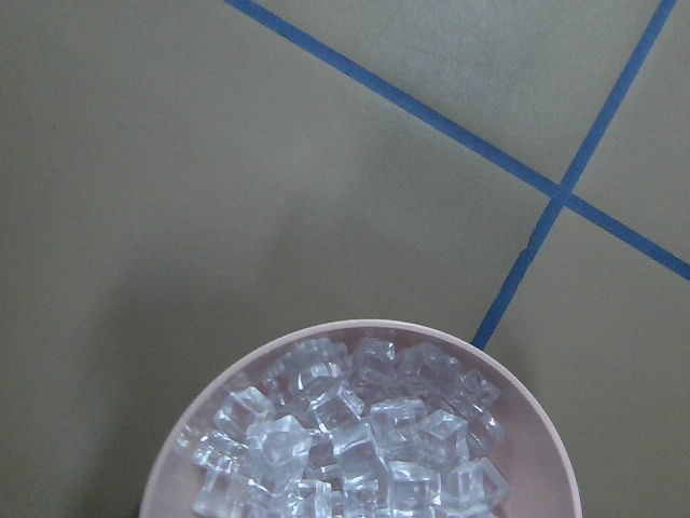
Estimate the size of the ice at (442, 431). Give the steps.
Real size ≈ 2.9 cm
Opposite edges: (438, 410), (451, 466)
Size in the image = √((451 − 438)² + (466 − 410)²) = 57 px
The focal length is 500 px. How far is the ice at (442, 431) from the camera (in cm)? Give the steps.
Distance = focal length × real size / size in the image = 500 × 2.9 / 57 = 25.4 cm
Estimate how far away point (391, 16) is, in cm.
32.9
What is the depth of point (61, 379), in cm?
30.6
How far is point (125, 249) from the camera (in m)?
0.311
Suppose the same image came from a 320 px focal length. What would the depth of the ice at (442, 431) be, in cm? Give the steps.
Distance = focal length × real size / size in the image = 320 × 2.9 / 57 = 16.3 cm
